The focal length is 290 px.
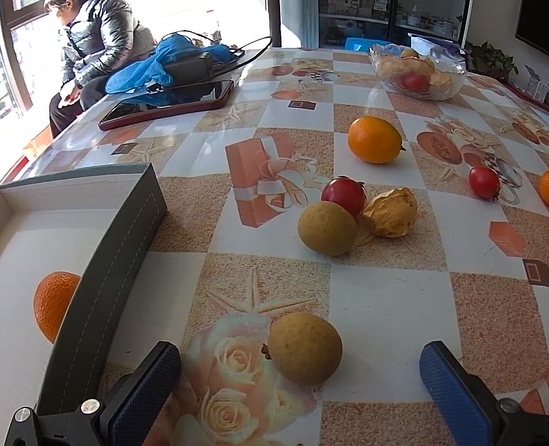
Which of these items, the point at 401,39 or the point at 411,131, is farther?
the point at 401,39

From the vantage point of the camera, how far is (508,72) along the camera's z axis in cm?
126.7

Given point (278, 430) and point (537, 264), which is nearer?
point (278, 430)

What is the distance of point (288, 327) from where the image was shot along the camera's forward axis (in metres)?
0.090

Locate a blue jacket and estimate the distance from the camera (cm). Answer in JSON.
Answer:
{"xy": [158, 67], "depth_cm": 32.0}

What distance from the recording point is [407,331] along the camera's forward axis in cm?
10.7

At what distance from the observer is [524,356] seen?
8.7 cm

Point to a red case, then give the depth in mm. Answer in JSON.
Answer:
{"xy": [167, 104], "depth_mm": 285}

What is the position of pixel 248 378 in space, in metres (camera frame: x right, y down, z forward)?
(-0.011, 0.060, 0.099)

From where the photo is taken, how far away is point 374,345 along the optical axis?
0.343 feet

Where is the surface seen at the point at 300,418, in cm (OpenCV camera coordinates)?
(0.9, 7.2, 8.7)

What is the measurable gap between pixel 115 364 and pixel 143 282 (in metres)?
0.045

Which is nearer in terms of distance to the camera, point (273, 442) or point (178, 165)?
point (273, 442)

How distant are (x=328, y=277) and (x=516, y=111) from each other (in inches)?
17.30

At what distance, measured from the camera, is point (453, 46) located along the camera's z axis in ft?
3.689

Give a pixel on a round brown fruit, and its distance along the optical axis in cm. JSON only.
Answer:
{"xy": [305, 348], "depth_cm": 8.7}

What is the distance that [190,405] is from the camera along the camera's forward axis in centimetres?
9.2

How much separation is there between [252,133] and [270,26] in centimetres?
132.7

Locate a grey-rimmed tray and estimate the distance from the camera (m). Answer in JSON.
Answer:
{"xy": [112, 273], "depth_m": 0.115}

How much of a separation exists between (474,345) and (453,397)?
1.88 inches

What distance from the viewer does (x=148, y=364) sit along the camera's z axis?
8.3 centimetres

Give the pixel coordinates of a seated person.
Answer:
(93, 41)

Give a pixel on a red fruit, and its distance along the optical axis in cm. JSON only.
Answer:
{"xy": [344, 194], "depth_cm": 14.2}
